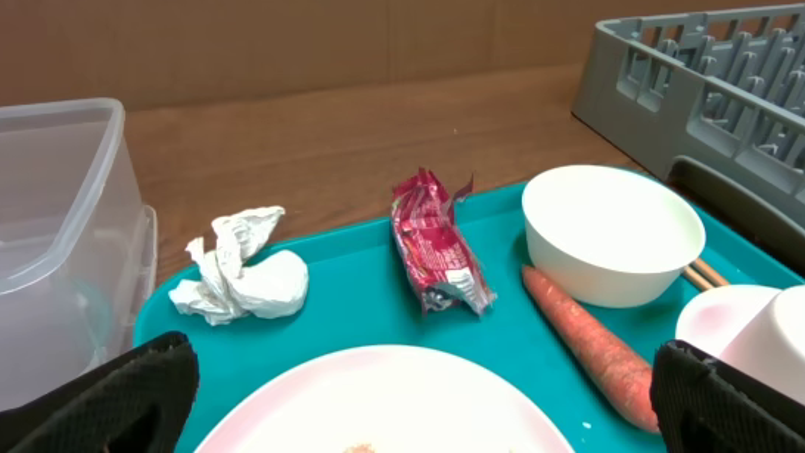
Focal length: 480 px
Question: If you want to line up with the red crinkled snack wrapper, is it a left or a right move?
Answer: right

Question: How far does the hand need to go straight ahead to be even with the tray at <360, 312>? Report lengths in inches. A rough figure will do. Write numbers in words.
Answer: seven inches

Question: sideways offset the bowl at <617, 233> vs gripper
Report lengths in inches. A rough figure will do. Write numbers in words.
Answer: right: six inches

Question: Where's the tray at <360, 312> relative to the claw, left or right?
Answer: left

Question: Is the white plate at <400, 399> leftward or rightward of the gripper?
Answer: left

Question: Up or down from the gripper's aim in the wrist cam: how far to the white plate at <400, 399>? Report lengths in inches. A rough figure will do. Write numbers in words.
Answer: down: five inches

